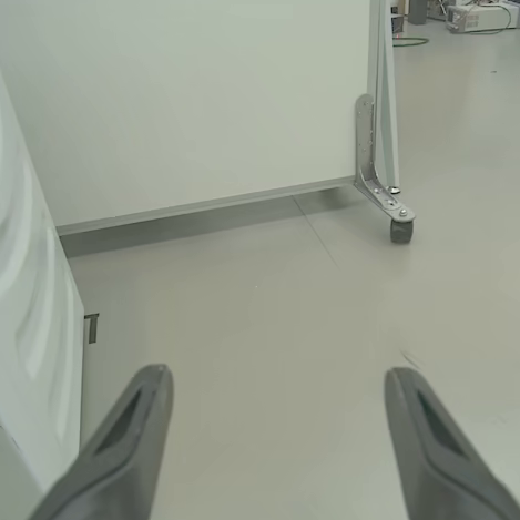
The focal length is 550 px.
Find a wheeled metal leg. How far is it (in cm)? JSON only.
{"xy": [368, 184], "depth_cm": 106.8}
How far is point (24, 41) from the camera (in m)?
0.799
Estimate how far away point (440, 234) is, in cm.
101.6
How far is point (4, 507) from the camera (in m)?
0.491
